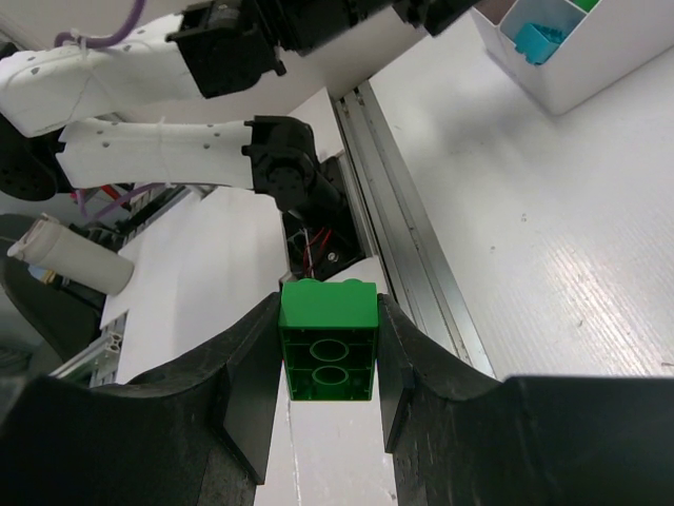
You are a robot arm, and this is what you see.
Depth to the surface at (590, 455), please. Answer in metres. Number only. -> 0.030
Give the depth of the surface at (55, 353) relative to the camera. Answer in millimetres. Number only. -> 1837
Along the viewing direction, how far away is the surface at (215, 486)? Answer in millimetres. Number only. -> 75
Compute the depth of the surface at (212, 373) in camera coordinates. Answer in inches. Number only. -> 3.0
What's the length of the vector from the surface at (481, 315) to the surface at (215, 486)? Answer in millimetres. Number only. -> 328
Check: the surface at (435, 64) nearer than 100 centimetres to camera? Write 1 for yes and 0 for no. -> 1
